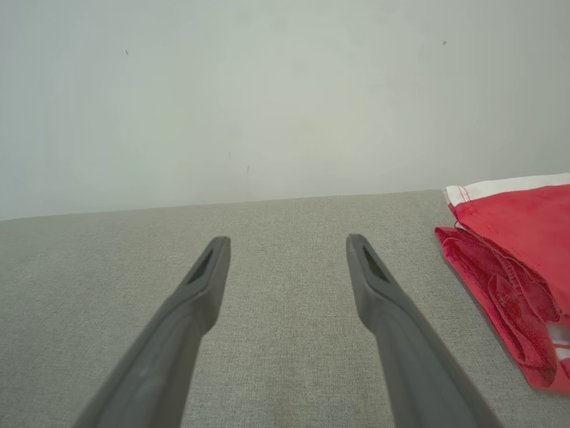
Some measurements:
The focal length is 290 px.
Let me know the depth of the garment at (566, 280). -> That's 6.7 inches.
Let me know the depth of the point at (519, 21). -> About 18.7 inches.
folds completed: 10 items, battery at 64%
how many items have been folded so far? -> 10 items have been folded so far.
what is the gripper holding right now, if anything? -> nothing, it's empty
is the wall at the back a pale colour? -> yes, it's pale
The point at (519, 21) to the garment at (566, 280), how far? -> Close to 20.5 inches.
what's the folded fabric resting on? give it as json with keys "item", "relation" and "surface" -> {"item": "red and white fabric", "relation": "on", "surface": "grey surface"}
